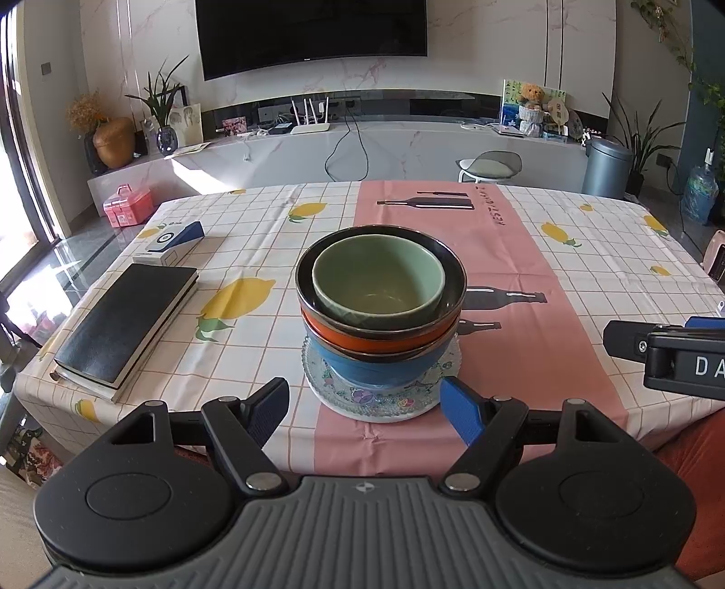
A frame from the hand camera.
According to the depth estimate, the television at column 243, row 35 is 128.1 centimetres from the camera.
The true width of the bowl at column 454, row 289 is 12.4 centimetres.
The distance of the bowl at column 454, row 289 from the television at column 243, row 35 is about 187.9 centimetres.
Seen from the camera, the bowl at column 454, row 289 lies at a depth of 23.8 centimetres.
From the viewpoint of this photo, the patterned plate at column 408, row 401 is 27.6 centimetres away.
